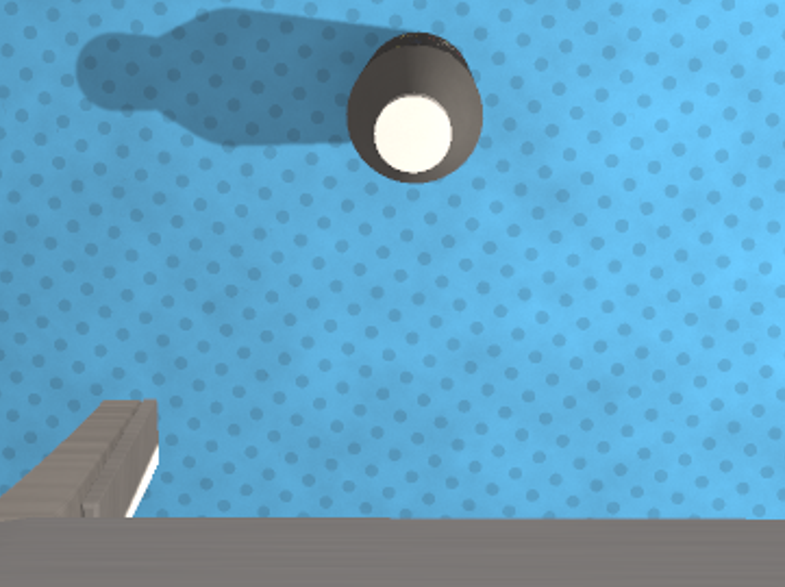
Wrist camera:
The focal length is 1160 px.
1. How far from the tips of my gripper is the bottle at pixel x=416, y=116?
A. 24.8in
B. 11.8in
B.
